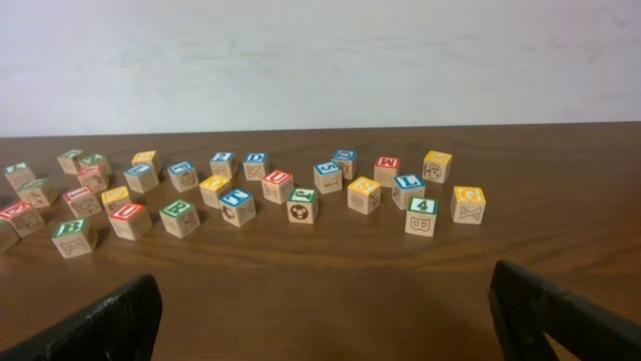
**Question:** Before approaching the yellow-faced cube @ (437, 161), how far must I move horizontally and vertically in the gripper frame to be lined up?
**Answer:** 157 mm to the right, then 88 mm down

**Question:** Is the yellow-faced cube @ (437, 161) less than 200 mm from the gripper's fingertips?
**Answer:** No

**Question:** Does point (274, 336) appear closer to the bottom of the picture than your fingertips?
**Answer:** Yes

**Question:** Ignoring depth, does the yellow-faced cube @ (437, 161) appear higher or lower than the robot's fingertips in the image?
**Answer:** Higher

